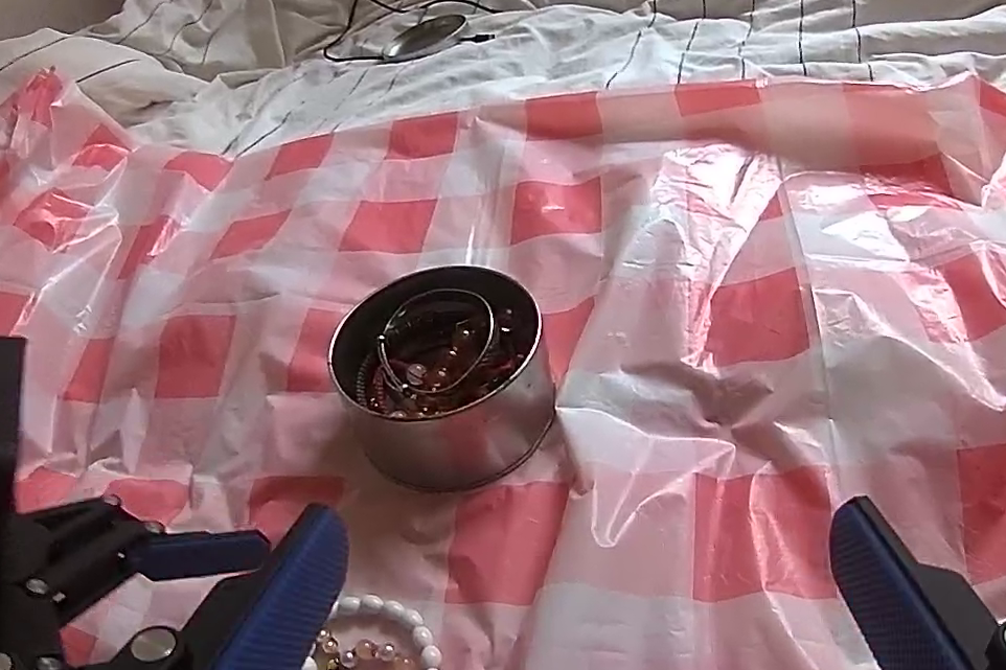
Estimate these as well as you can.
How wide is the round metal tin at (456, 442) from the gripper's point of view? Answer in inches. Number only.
3.5
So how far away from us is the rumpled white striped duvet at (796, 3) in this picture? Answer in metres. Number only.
0.572
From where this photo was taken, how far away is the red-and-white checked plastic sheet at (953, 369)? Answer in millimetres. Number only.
243
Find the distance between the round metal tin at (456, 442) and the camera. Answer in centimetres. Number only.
25.2
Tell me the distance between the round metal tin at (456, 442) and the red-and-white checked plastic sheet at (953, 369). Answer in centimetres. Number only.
21.0
